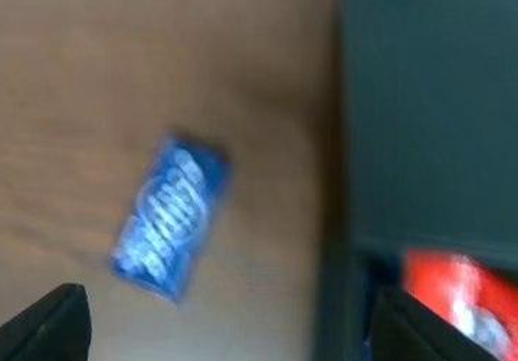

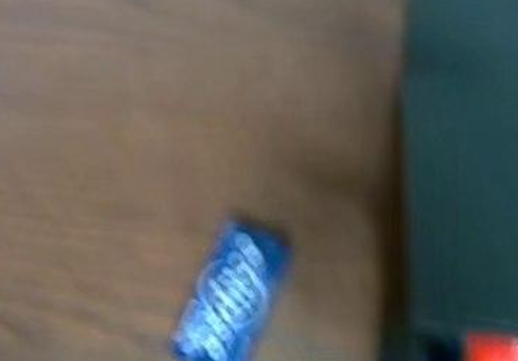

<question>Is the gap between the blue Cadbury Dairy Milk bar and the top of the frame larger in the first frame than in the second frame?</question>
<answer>no</answer>
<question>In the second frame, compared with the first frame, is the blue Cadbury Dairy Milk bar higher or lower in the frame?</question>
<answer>lower</answer>
